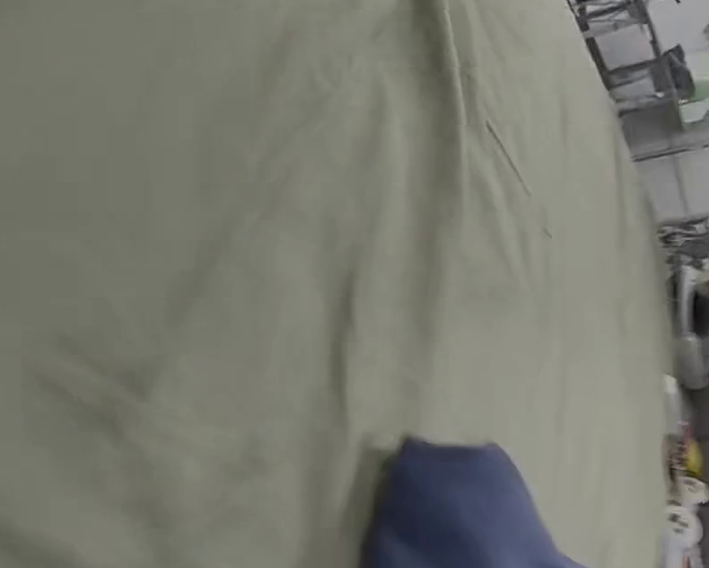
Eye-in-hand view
- Is the spot at (239, 306) less than 7 cm out from the lens? (yes/no)
- No
- In this picture, how far from the camera is the spot at (359, 315) in cm?
- 15.1 cm
- For the spot at (176, 287) and the spot at (54, 326), which is farther from the camera?
- The spot at (176, 287)
- What's the range from the camera to the spot at (26, 449) in cm?
- 7.1 cm
- I want the one farther from the camera, the spot at (493, 227) or the spot at (398, 356).
- The spot at (493, 227)
